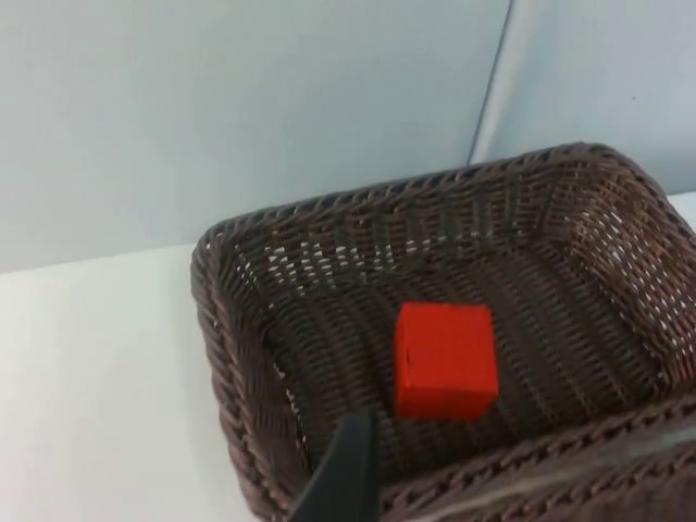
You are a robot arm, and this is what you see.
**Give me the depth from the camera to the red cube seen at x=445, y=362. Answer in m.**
The camera is 0.346 metres from the red cube seen at x=445, y=362.

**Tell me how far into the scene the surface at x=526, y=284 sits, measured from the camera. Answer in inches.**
About 17.4 inches.

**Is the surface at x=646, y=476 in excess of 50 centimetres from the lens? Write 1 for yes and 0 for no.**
0

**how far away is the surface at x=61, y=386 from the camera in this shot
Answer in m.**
0.404 metres from the camera.

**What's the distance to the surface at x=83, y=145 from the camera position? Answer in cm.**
The surface at x=83, y=145 sits about 37.9 centimetres away.

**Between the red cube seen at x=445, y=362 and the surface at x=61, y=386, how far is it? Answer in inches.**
Estimated: 9.1 inches.

